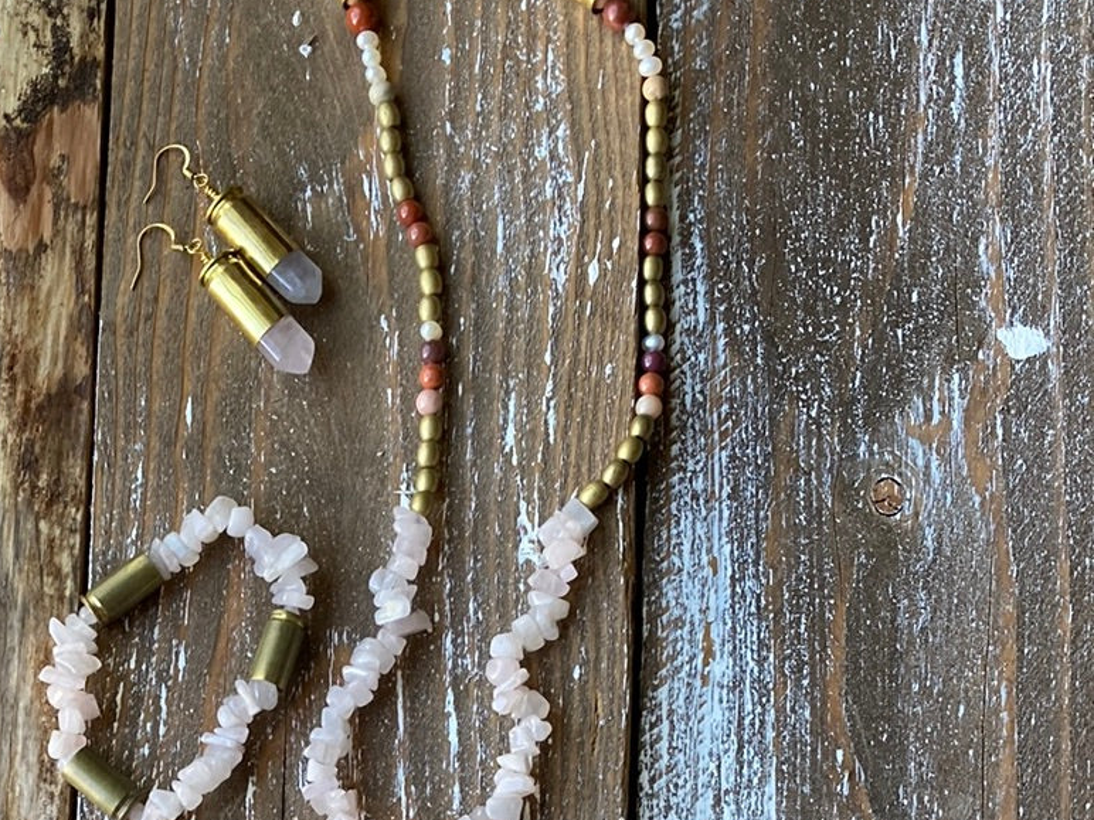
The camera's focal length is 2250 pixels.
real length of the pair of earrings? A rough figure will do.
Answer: about 0.06 m
